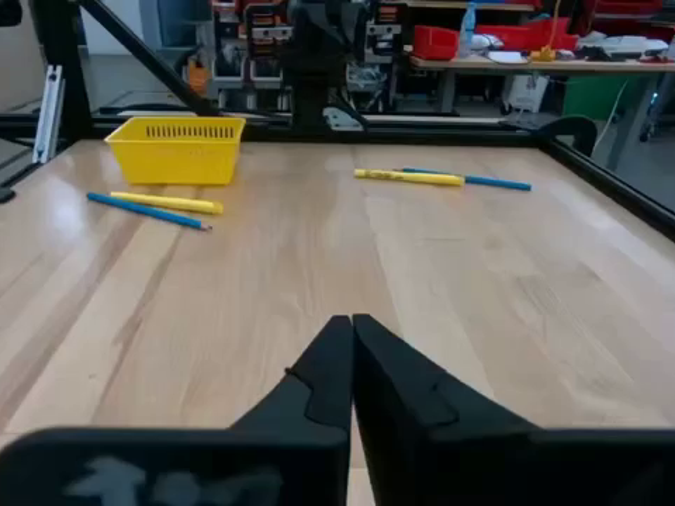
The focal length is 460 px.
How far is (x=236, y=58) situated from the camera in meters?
2.273

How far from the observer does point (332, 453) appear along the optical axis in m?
0.034

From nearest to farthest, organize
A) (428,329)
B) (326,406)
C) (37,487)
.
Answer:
(37,487)
(326,406)
(428,329)

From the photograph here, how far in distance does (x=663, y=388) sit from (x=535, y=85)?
202.84 inches

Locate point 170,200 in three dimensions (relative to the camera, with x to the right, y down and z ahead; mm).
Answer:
(-181, -57, 478)

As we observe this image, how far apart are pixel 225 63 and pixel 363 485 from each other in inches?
94.49

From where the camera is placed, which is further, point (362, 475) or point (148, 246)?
point (148, 246)

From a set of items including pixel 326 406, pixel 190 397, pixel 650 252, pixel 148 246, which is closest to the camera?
pixel 326 406

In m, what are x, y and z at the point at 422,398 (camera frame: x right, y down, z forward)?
(0.012, 0.021, 0.065)

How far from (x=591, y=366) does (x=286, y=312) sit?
210 millimetres

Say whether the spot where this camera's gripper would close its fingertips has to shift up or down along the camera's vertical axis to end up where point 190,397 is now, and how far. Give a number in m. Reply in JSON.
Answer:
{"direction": "down", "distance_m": 0.066}

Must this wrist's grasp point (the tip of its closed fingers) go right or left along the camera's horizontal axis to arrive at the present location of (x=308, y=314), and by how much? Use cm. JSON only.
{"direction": "left", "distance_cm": 2.5}

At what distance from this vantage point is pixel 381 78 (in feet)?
7.485

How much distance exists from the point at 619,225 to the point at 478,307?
0.820 ft

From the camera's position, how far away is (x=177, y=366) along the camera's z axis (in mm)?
282

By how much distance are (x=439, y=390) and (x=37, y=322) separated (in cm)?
33.2

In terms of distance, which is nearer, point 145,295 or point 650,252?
point 145,295

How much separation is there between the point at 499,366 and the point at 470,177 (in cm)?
34.3

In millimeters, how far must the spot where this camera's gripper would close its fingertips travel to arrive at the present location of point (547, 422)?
211

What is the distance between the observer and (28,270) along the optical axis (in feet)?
1.187

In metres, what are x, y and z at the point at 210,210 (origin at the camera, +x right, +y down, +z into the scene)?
(-0.135, -0.045, 0.470)

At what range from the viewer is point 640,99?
9.236 feet

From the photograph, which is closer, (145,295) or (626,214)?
(145,295)

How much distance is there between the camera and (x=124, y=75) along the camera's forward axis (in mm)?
4319

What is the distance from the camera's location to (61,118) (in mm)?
651

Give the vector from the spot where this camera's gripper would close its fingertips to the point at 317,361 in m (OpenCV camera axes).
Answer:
(-0.006, 0.000, -0.032)

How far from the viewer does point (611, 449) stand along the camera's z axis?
35mm
